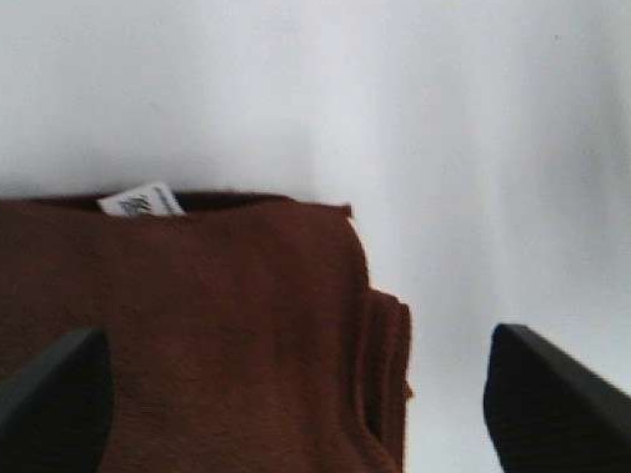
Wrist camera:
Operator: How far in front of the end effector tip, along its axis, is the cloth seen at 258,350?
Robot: Approx. 0.085 meters
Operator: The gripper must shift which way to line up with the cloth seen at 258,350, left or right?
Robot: Left
